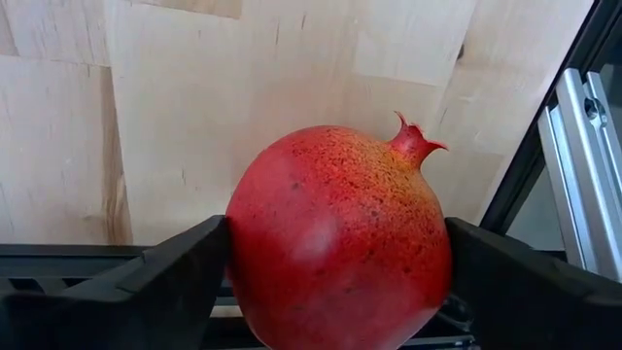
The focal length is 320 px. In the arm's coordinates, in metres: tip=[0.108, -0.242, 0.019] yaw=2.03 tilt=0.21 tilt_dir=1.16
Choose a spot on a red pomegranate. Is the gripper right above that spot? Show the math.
Red pomegranate: at (340, 242)
Spot straight below the gripper: (342, 232)
Error right in the image ≈ -0.007 m
Error up in the image ≈ 0.018 m (measured in the arm's xy plane; from this camera angle, the point appears below the landing spot)
Image right, in the arm's axes = (cos(yaw), sin(yaw)) = (cos(2.03), sin(2.03)) = (-0.443, 0.896)
Image up, in the arm's axes = (-sin(yaw), cos(yaw)) = (-0.896, -0.443)
Move = error right · image right + error up · image up = -0.007 · (-0.443, 0.896) + 0.018 · (-0.896, -0.443) = (-0.013, -0.014) m
Target = tip + move = (0.108, -0.242) + (-0.013, -0.014) = (0.095, -0.256) m
Length of the move = √((-0.013)² + (-0.014)²) = 0.019 m
Lined up (within 0.02 m)? 0.019 < 0.02, so yes
